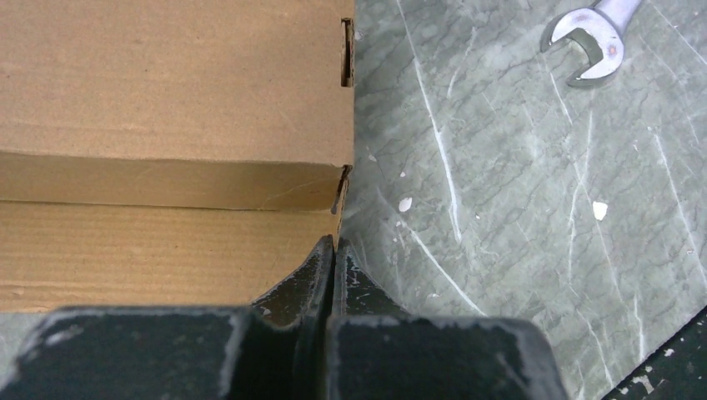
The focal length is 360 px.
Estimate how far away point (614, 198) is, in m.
0.19
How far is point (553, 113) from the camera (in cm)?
19.8
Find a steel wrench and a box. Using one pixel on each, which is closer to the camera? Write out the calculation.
Steel wrench: pixel (593, 25), depth ~ 20.0 cm
Box: pixel (178, 100), depth ~ 12.2 cm
Compare the depths: 12.2 < 20.0
Closer to the camera: box
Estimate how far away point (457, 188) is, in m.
0.18
